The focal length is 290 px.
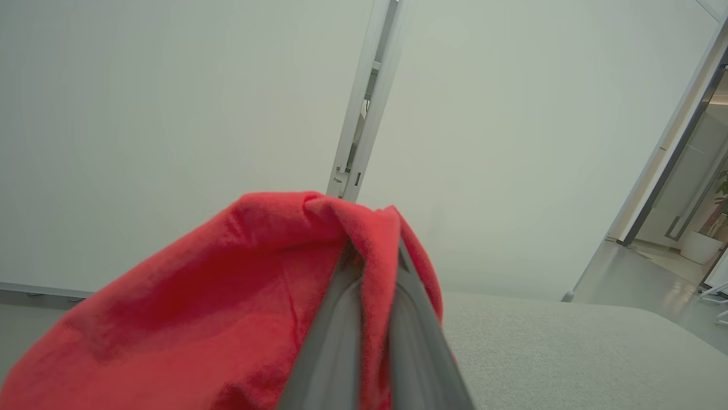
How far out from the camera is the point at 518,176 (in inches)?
33.80

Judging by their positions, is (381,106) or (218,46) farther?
(381,106)

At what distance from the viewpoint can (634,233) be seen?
3378 millimetres

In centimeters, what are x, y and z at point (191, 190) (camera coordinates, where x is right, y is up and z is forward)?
(-39.1, 3.3, 65.2)

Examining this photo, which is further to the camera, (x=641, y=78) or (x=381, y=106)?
(x=641, y=78)

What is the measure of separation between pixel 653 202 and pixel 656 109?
3.391 m

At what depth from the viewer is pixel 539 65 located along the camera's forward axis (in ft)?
2.440

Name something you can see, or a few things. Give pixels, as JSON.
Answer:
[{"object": "red cloth", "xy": [211, 322]}]

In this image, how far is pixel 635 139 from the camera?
3.017 ft

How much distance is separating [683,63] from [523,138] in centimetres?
62.7

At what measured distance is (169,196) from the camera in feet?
2.118

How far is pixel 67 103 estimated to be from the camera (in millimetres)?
533

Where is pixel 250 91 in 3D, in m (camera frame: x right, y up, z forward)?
(-0.240, 0.241, 0.610)

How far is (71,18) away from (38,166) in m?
0.300

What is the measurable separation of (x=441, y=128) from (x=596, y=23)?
1.666 feet

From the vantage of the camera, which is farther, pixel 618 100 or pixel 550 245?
pixel 550 245

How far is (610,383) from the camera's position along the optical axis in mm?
439

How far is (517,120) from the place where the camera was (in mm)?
789
